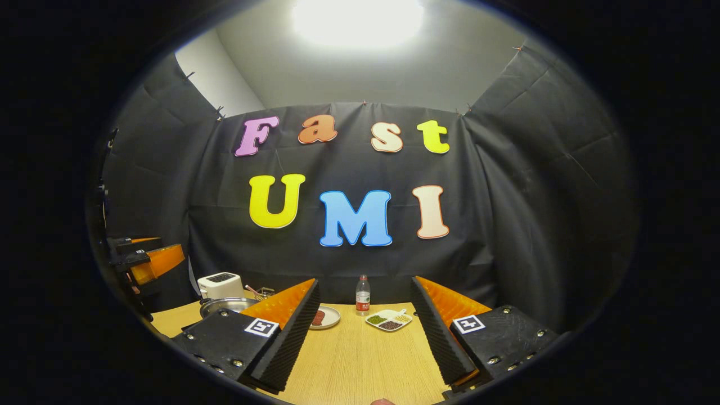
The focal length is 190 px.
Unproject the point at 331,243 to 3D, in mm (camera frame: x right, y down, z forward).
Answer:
(-144, 201, 847)

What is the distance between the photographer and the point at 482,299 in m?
0.657

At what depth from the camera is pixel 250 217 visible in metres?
0.831

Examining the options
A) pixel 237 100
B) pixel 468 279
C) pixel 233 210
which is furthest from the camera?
pixel 237 100

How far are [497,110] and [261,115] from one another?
152.9cm

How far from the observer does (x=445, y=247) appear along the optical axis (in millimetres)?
802

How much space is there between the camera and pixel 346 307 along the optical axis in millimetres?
734

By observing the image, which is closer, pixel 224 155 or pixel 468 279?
pixel 468 279

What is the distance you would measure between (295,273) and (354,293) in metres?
0.316

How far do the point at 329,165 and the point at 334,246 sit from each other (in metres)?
0.477

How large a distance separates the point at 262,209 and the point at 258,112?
2.819ft

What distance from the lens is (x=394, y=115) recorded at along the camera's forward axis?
1019 millimetres

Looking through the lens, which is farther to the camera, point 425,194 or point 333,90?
point 333,90

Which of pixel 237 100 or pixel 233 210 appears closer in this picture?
pixel 233 210

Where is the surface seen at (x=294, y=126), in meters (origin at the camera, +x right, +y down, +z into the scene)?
(-0.421, -0.572, 0.984)

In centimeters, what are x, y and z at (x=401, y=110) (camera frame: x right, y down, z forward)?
(27.2, -73.3, 103.5)

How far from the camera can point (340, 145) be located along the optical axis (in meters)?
0.956

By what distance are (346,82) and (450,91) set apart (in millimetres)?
1439

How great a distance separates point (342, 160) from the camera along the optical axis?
93.6 centimetres

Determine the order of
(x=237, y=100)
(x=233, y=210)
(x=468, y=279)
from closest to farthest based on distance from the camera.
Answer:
1. (x=468, y=279)
2. (x=233, y=210)
3. (x=237, y=100)

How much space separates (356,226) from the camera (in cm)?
85.9

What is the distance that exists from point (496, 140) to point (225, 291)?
1550 millimetres

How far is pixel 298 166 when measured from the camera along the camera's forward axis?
918 mm
